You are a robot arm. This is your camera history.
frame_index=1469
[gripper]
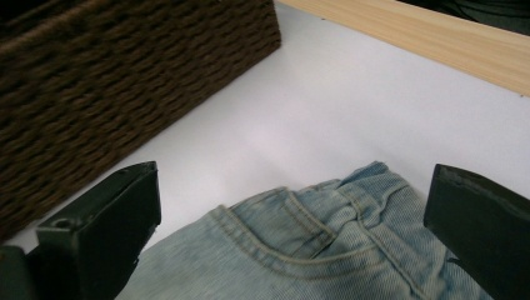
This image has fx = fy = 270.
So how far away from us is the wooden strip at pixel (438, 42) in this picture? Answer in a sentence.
The wooden strip at pixel (438, 42) sits about 28.0 cm away.

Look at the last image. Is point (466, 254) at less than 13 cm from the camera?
yes

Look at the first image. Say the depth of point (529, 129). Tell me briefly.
Close to 18.6 cm.

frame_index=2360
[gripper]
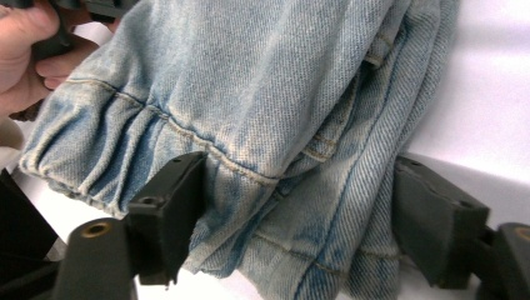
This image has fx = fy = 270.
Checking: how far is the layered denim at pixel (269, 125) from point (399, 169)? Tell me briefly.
Straight line: 4.4 cm.

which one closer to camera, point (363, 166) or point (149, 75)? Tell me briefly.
Going with point (363, 166).

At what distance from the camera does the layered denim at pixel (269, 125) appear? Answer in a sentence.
It's 9.4 cm away.

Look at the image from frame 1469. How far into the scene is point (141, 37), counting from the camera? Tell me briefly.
Depth: 20.6 cm.

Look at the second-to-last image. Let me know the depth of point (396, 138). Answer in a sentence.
The depth is 20.6 cm.

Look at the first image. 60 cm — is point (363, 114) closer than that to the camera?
yes

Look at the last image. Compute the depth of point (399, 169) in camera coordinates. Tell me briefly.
Roughly 8.3 cm.

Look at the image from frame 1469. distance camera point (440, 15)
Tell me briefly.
Around 30.2 cm.

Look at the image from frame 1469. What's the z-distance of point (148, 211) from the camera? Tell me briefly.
8.0 cm from the camera.

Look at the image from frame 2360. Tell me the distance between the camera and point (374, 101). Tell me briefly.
About 9.4 cm from the camera.

